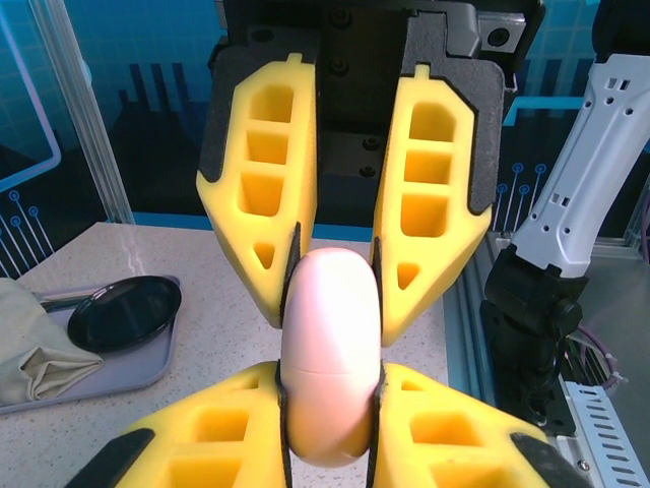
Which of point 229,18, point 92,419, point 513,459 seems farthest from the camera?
point 92,419

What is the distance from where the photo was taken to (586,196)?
34.8 centimetres

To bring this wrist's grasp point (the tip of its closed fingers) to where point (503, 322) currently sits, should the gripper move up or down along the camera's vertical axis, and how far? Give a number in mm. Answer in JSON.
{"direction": "down", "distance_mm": 55}

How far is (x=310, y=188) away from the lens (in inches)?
4.08

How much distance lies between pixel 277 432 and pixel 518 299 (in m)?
0.387

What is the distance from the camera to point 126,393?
459 millimetres

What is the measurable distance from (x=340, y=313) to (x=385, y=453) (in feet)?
0.079

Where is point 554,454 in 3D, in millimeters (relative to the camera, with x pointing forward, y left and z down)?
(62, -36, 33)

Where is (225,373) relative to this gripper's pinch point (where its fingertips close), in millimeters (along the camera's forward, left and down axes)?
(386, 121, 124)

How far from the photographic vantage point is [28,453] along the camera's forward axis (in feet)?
1.316

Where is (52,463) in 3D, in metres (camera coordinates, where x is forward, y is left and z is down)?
(0.392, 0.273, 0.220)

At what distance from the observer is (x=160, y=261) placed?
27.34 inches

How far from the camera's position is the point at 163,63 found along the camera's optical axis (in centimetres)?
70.1

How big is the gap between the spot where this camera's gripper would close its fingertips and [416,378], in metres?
0.021

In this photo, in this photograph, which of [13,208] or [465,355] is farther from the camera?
[13,208]

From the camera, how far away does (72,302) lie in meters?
0.594

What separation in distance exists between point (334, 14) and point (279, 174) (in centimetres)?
5.0

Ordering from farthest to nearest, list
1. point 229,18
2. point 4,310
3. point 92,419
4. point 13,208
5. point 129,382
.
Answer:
point 13,208, point 4,310, point 129,382, point 92,419, point 229,18

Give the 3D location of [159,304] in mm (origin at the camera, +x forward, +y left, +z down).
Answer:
(570, 238, 88)

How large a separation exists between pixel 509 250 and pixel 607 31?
0.682ft

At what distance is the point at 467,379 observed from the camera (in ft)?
1.525

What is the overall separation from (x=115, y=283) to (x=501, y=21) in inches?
24.51

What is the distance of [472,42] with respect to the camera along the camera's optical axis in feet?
0.330

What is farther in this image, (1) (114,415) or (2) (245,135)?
(1) (114,415)

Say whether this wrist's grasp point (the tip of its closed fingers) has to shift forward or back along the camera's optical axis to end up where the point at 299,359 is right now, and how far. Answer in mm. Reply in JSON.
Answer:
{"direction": "back", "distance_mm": 20}

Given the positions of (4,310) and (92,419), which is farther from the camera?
(4,310)

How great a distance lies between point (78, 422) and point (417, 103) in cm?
49.9
